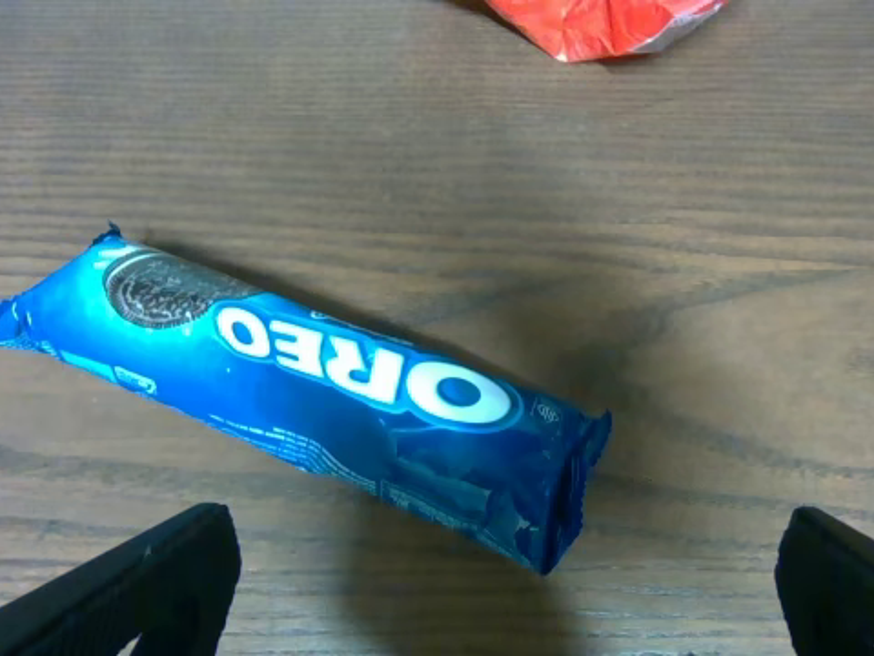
Prompt: As seen in the frame, should the Oreo packet near (472, 449) be carried up or down to reach the red packet near (585, 30)?
a. down
b. up
Response: b. up

Prompt: If the robot picked up the red packet near (585, 30) and carried it to the Oreo packet near (472, 449), would that object end up farther from the camera or closer to it than where it started?
a. farther
b. closer
Response: b. closer

Prompt: In this frame, does nudging the gripper right put more distance between it and the red packet near (585, 30)?
a. Yes
b. No
Response: b. No

